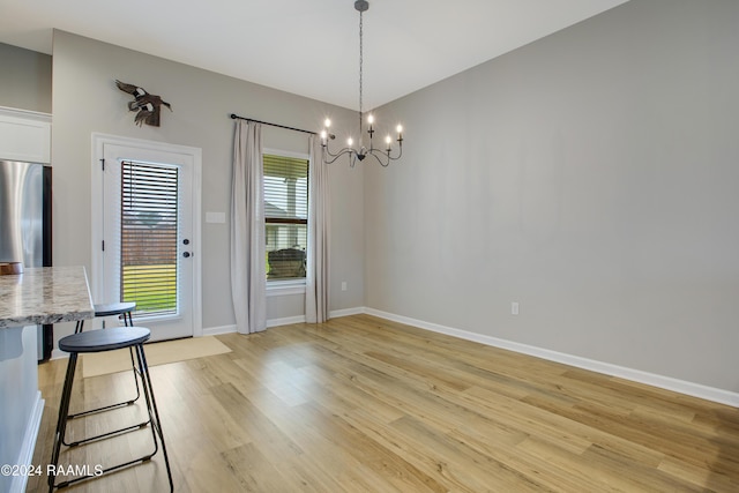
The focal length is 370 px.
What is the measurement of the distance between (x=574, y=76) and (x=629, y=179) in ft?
3.64

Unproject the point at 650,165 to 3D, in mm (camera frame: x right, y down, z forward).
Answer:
(2271, -653, 2967)

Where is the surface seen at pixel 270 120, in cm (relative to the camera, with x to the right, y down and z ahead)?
(-131, -167, 487)

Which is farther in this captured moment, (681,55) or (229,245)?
(229,245)

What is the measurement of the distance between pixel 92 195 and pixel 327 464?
11.7ft

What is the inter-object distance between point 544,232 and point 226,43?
376cm

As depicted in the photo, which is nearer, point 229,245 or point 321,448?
point 321,448

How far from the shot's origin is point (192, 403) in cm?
263

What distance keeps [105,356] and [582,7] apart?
5518 millimetres

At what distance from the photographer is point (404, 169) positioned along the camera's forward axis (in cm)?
514

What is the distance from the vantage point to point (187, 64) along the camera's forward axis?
4.25 meters

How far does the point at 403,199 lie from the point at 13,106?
4442 millimetres

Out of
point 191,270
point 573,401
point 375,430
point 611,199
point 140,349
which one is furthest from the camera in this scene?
point 191,270

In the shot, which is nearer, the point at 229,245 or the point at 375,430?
the point at 375,430

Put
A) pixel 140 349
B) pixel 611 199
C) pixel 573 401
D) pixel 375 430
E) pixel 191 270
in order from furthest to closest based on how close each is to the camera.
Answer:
pixel 191 270
pixel 611 199
pixel 573 401
pixel 375 430
pixel 140 349

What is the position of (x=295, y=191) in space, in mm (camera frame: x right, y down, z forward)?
(-1045, -778, 5156)

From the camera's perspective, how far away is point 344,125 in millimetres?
5605

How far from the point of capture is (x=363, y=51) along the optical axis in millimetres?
3932

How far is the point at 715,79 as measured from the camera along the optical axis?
8.83 ft

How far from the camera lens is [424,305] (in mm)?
4883

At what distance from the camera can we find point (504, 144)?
3967 millimetres

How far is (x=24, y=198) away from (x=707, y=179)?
18.5 feet

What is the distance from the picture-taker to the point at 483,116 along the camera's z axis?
4164 mm
